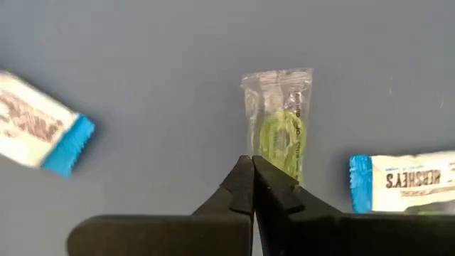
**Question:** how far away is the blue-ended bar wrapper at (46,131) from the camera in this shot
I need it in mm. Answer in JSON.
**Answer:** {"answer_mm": 109}

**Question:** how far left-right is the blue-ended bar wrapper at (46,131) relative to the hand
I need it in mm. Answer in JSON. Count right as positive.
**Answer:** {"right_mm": -97}

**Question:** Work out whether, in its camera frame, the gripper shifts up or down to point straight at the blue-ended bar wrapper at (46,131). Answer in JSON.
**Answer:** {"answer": "up"}

